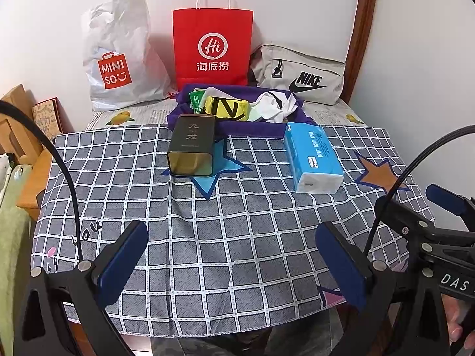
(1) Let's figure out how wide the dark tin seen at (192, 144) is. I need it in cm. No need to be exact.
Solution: 8 cm
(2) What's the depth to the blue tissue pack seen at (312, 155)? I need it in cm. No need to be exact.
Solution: 35 cm
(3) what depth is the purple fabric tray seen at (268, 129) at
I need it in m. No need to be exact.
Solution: 0.45 m
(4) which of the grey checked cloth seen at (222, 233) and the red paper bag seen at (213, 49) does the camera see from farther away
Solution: the red paper bag
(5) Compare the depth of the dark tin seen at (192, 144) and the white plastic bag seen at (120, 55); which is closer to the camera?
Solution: the dark tin
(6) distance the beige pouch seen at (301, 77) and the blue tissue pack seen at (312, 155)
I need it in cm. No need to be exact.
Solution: 36 cm
